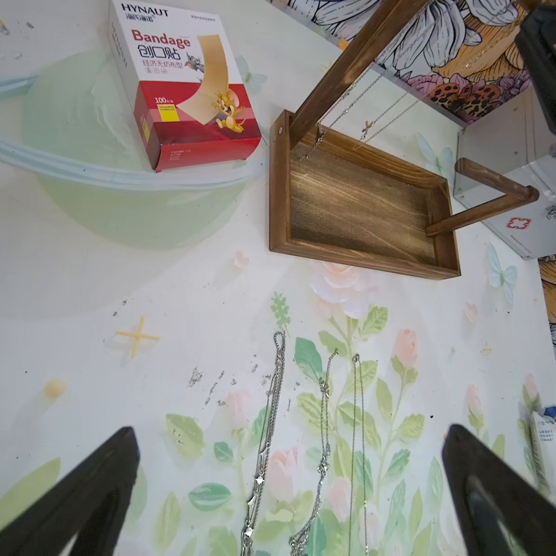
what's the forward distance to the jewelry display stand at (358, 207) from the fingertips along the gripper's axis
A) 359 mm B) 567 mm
A
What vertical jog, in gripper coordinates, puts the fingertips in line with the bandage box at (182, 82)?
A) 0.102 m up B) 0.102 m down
A
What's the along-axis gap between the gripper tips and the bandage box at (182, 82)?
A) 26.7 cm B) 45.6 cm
A
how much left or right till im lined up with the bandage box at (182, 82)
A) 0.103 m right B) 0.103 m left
B
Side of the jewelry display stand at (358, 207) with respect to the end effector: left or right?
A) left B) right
B
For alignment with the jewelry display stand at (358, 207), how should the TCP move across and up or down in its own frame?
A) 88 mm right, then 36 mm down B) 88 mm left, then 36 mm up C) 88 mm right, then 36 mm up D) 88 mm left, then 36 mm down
A
